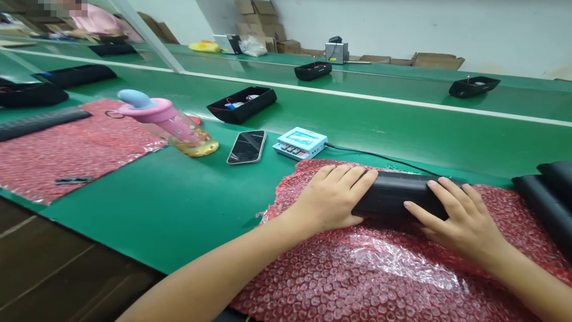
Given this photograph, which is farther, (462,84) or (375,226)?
(462,84)

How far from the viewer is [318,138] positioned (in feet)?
1.283

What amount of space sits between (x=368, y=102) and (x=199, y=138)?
546 mm

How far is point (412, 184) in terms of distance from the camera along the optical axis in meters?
0.185

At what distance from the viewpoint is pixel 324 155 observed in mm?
416

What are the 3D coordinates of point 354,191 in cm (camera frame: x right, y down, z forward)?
(8.4, 5.2, 19.2)

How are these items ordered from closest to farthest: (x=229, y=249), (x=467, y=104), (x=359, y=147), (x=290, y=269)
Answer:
1. (x=229, y=249)
2. (x=290, y=269)
3. (x=359, y=147)
4. (x=467, y=104)

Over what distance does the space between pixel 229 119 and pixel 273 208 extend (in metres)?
0.444

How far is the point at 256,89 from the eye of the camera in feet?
2.208

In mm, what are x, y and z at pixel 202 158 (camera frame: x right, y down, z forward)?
(-195, -9, 513)

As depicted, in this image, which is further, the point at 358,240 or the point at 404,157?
the point at 404,157

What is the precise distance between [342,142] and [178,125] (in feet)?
1.213

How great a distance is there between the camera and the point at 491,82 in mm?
416

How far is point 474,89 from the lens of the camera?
0.429m

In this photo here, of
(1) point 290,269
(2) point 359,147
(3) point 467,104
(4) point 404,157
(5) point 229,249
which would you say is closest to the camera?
(5) point 229,249

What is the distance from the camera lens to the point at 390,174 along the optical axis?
0.204 meters

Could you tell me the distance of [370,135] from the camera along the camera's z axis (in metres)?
0.446

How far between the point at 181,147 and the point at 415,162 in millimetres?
565

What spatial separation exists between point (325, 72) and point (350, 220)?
101.3 cm

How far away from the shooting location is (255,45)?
55.50 inches

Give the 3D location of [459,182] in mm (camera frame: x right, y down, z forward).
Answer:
(364, 66, 246)

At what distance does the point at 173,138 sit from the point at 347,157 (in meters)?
0.413

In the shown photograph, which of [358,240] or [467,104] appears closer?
[358,240]
